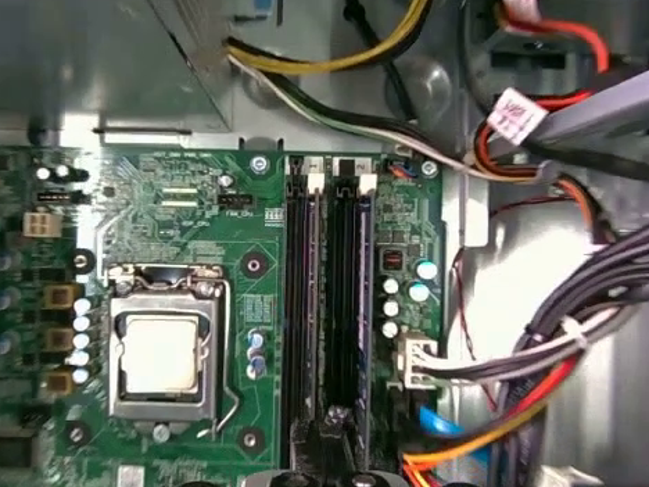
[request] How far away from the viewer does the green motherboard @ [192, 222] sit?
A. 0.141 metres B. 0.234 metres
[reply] B
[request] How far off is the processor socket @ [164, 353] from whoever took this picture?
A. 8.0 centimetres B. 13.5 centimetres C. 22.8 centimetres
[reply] C
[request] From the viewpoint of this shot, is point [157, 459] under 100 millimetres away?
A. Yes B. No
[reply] B
